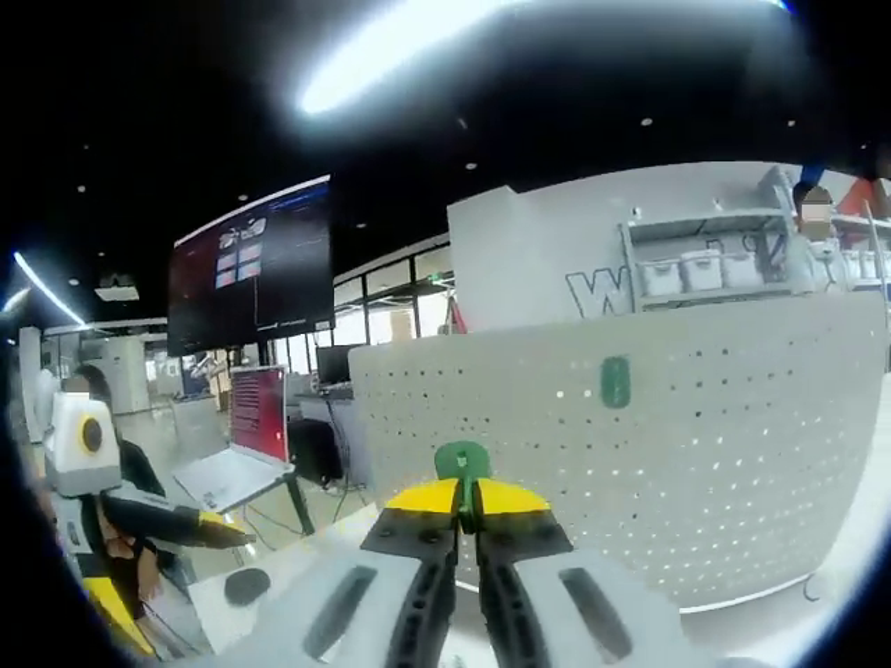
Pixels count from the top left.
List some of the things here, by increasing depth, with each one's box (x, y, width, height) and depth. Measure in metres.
1. large black display screen: [168, 177, 165, 179], 0.533 m
2. white storage bin: [681, 249, 42, 43], 1.466 m
3. white storage bin: [639, 259, 45, 37], 1.657 m
4. black computer monitor: [316, 344, 47, 41], 2.604 m

